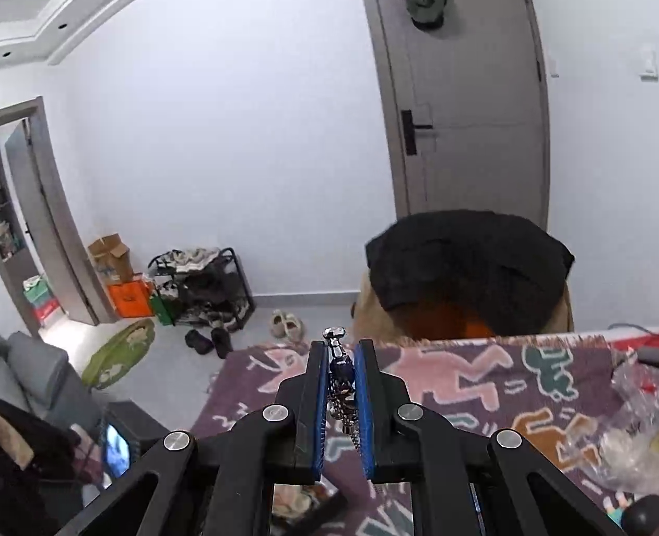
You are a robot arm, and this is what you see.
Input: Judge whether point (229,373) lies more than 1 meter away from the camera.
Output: nope
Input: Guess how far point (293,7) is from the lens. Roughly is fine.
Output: 1.2 meters
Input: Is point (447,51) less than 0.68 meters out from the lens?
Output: nope
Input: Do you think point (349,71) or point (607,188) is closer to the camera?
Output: point (607,188)
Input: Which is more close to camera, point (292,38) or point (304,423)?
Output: point (304,423)
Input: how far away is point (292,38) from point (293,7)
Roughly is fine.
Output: 0.2 meters
